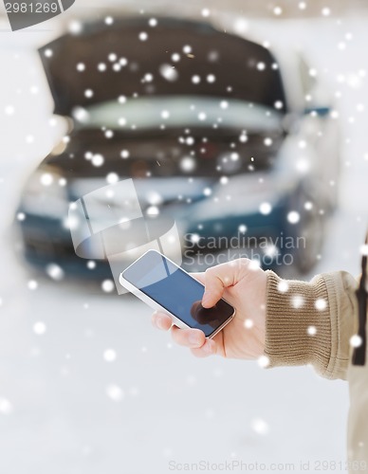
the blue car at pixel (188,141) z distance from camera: 15.6 ft.
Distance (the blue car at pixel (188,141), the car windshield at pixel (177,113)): 0.6 ft.
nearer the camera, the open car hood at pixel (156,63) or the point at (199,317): The point at (199,317).
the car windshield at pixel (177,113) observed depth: 15.7 ft.
